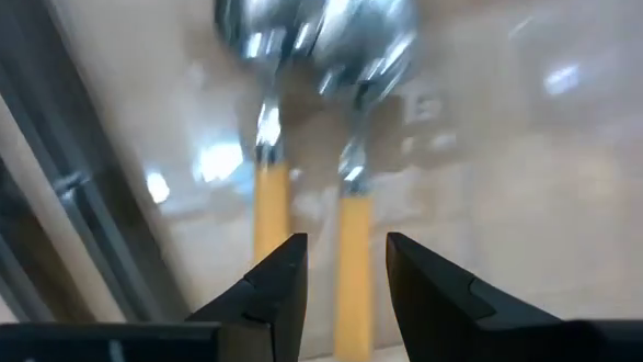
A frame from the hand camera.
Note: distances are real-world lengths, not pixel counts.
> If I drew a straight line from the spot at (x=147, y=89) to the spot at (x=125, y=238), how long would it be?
6.8 cm
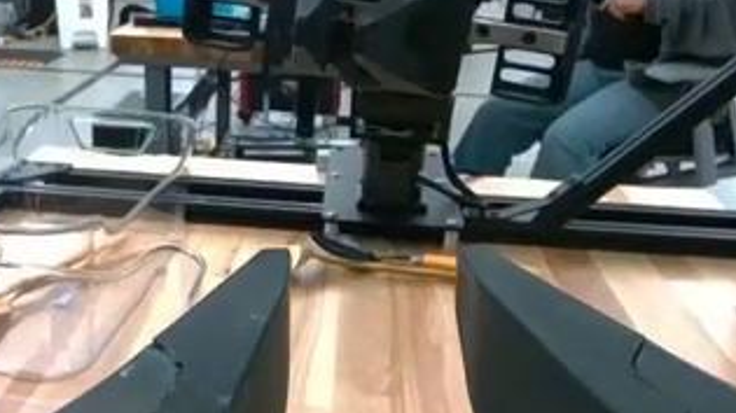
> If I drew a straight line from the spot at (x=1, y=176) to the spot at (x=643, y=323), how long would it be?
58.8 cm
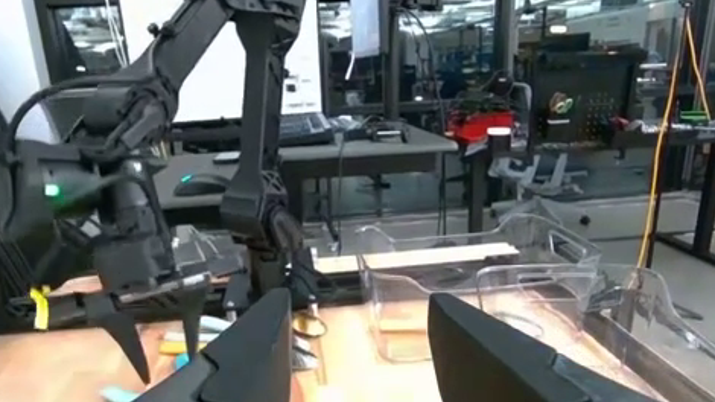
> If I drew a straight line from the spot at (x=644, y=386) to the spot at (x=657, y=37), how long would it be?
413.3 cm
